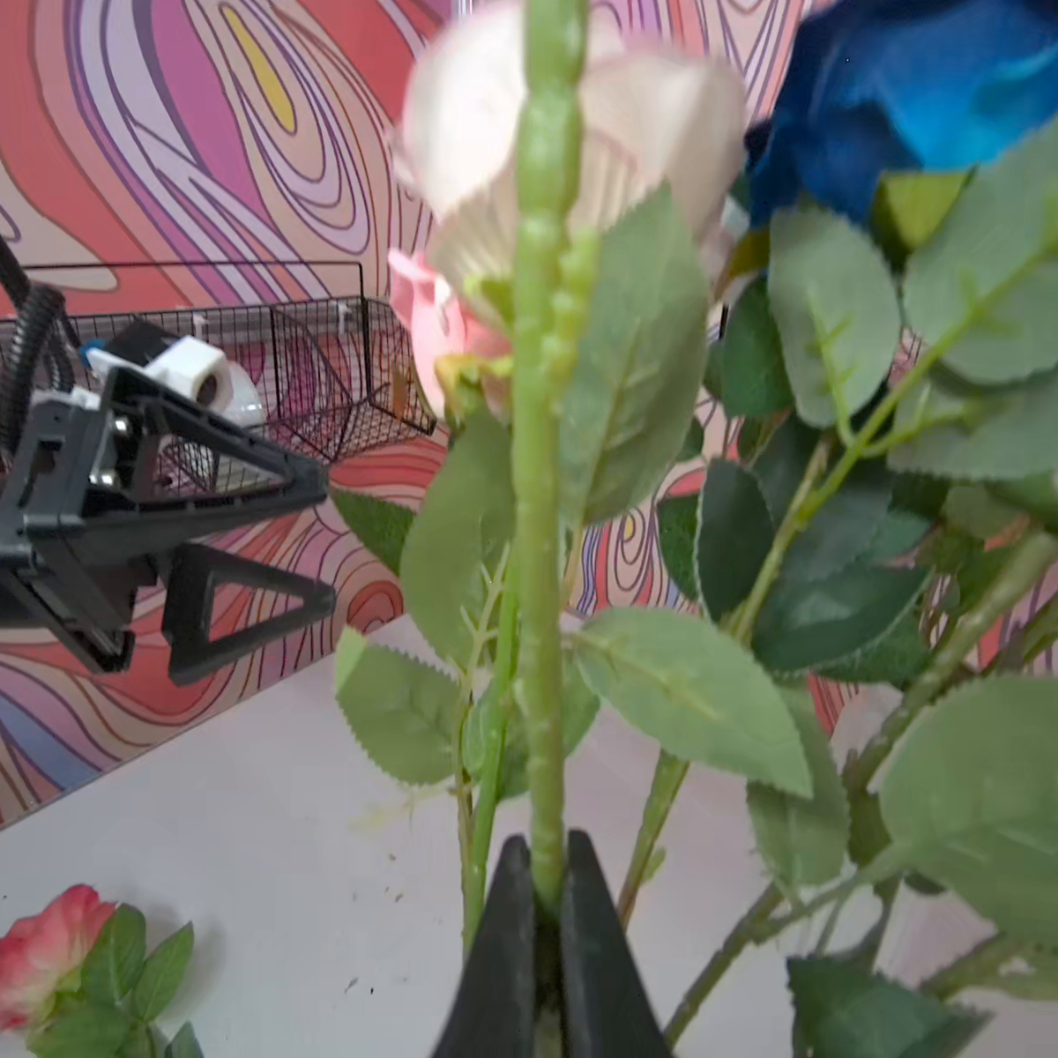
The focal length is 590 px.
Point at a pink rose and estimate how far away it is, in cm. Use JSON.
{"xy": [47, 942], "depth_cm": 37.7}
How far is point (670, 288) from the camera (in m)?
0.104
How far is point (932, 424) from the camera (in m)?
0.116
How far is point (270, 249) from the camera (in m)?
0.595
